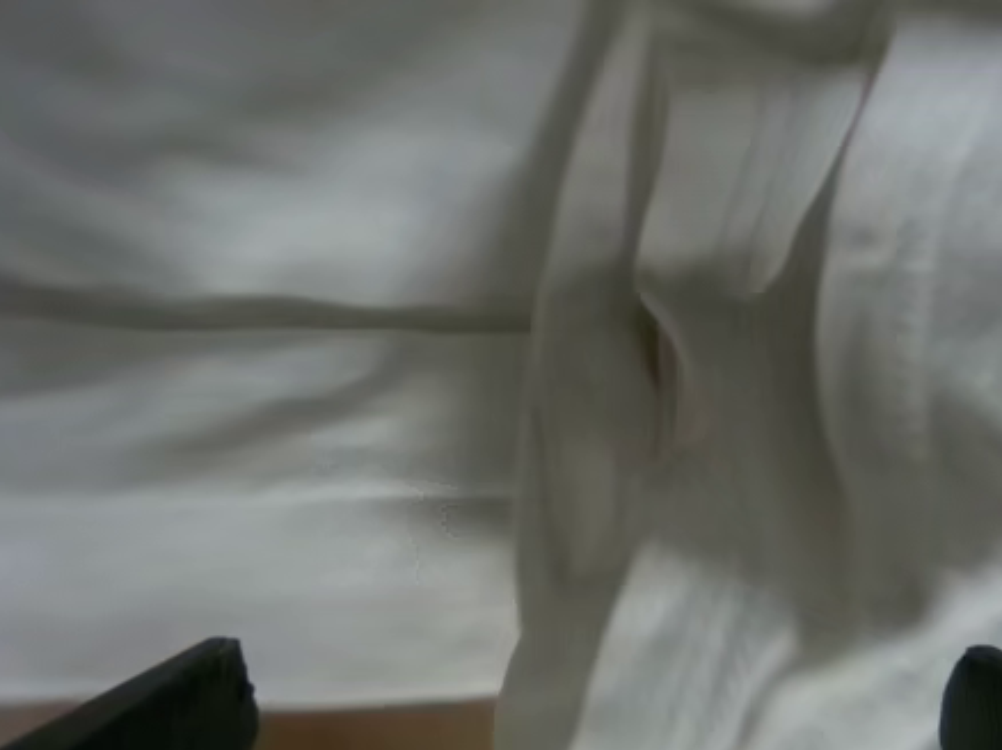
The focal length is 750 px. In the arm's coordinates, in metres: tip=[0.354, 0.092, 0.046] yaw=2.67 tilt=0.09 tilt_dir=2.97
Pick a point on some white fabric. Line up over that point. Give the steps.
White fabric: pixel (836, 339)
Spot straight below the gripper: (574, 483)
Offset right in the image ≈ 0.049 m
Offset up in the image ≈ 0.027 m
Image right, in the arm's axes = (cos(yaw), sin(yaw)) = (cos(2.67), sin(2.67)) = (-0.891, 0.454)
Image up, in the arm's axes = (-sin(yaw), cos(yaw)) = (-0.454, -0.891)
Move = offset right · image right + offset up · image up = 0.049 · (-0.891, 0.454) + 0.027 · (-0.454, -0.891) = (-0.056, -0.002) m
Target = tip + move = (0.354, 0.092) + (-0.056, -0.002) = (0.298, 0.090) m
Length of the move = √((-0.056)² + (-0.002)²) = 0.056 m
Lined up before the move (within 0.02 m)? 0.056 ≥ 0.02, so no
